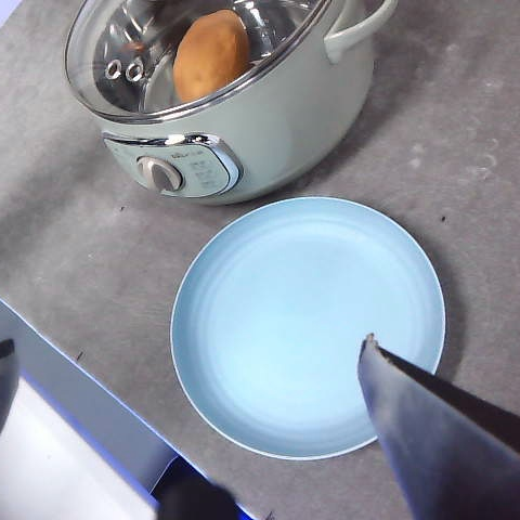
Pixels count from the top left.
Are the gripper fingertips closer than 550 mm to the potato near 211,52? yes
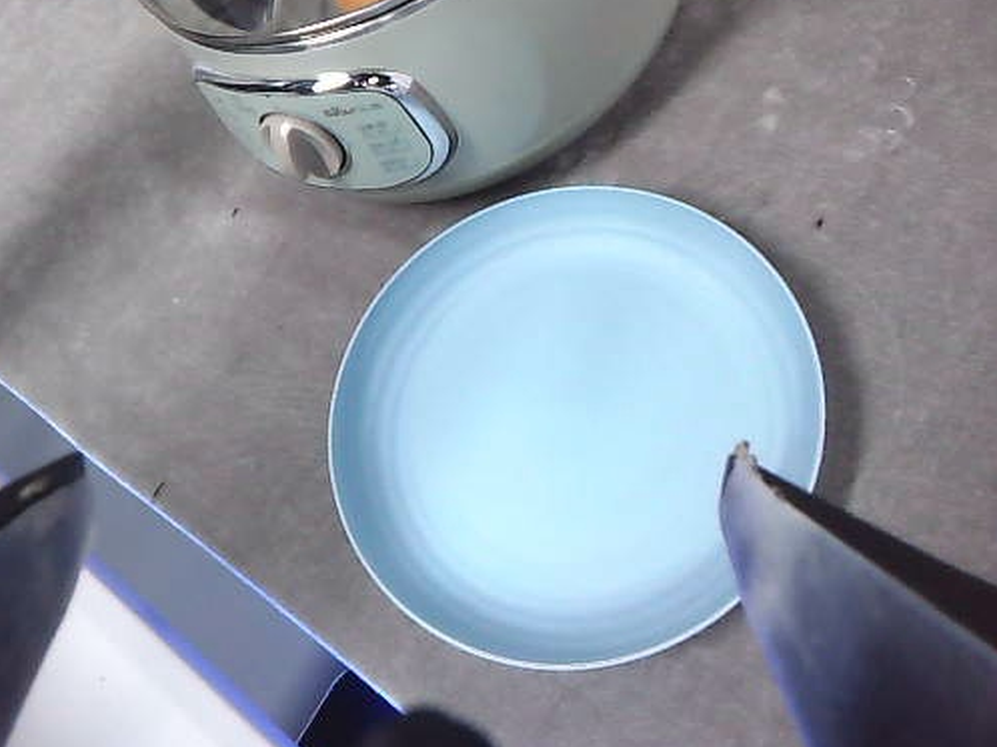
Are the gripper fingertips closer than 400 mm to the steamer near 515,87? yes
